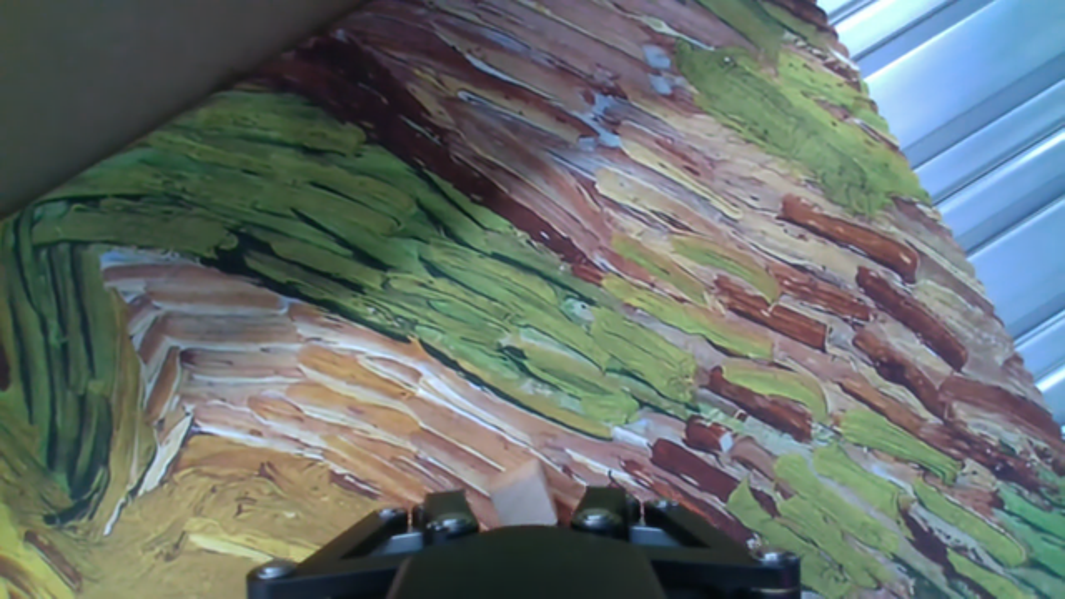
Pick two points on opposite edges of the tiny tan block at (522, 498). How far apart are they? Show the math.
True size ≈ 2.0 cm
Opposite edges: (496, 508), (548, 490)
Apparent size = √((548 − 496)² + (508 − 490)²) = 55 px
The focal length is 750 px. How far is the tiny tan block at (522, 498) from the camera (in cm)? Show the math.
Distance = focal length × true size ÷ apparent size = 750 × 2.0 ÷ 55 = 27.3 cm
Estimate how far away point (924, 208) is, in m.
0.289
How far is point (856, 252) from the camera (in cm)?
28.8
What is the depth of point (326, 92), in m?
0.278
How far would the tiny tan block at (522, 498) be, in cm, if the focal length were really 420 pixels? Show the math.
Distance = focal length × true size ÷ apparent size = 420 × 2.0 ÷ 55 = 15.3 cm
